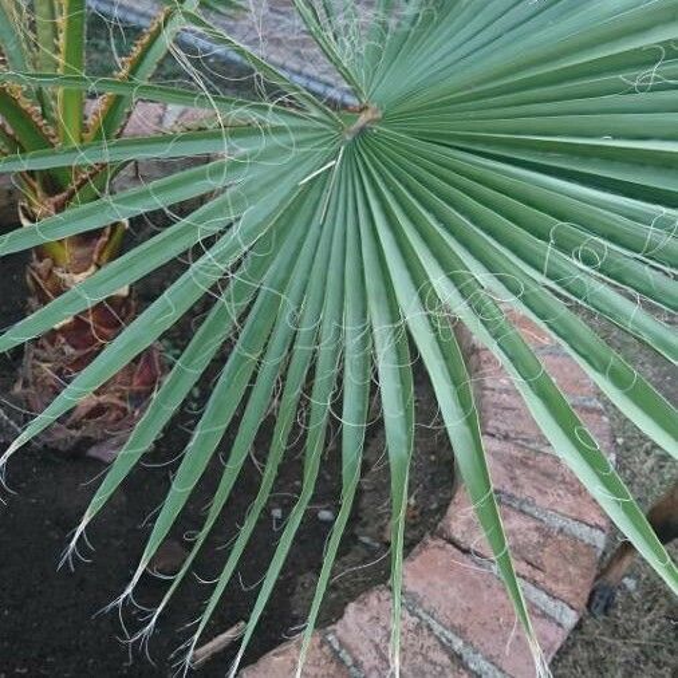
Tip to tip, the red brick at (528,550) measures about 0.20 m.
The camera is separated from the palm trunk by 1.96 m.
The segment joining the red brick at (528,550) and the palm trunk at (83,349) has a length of 0.66 m.
